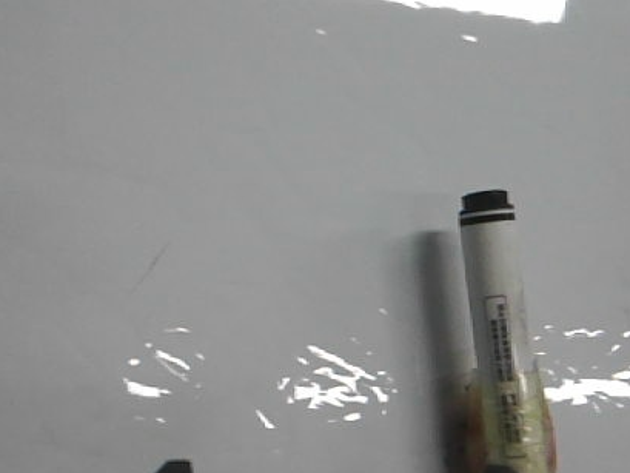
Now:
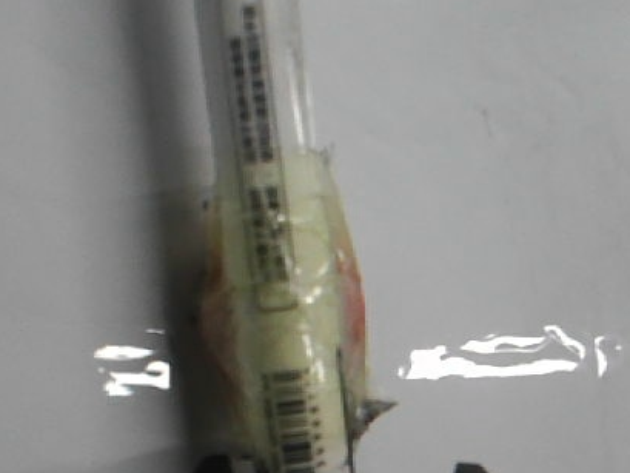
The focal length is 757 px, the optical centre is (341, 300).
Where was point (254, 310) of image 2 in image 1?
[502, 456]
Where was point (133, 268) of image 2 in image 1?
[426, 420]
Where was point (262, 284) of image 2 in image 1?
[507, 443]
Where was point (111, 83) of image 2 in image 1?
[416, 321]
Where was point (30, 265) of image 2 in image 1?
[378, 421]
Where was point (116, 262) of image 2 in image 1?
[417, 417]
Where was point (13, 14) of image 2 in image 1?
[371, 292]
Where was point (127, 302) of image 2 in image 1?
[422, 439]
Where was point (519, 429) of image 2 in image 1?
out of view
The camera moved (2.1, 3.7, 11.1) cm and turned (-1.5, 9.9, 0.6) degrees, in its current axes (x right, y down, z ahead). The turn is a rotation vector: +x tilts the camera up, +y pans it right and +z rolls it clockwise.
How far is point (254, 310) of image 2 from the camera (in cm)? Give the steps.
Match in image 1: (502, 456)
Lens distortion: small
Without the rotation = (502, 456) rotated by (1.5, -9.9, -0.6) degrees = (370, 431)
Shift in y = 431 − 310 = 121 px
Pixels from centre = 431 − 300 = 131 px
Depth = (focal length × move down − pixels from centre × move ahead) / shift = (757 × 3.7 − 131 × 11.1) / 121 = (2800.9 − 1454.1) / 121 = 1346.8 / 121 = 11.1 cm
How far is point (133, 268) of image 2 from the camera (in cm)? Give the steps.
Match in image 1: (426, 420)
Lens distortion: small
Without the rotation = (426, 420) rotated by (1.5, -9.9, -0.6) degrees = (296, 399)
Shift in x = 296 − 133 = 163 px
Pixels from centre = 296 − 341 = -45 px
Depth = (focal length × move right − pixels from centre × move ahead) / shift = (757 × 2.1 − (-45) × 11.1) / 163 = (1589.7 − (-499.5)) / 163 = 2089.2 / 163 = 12.8 cm
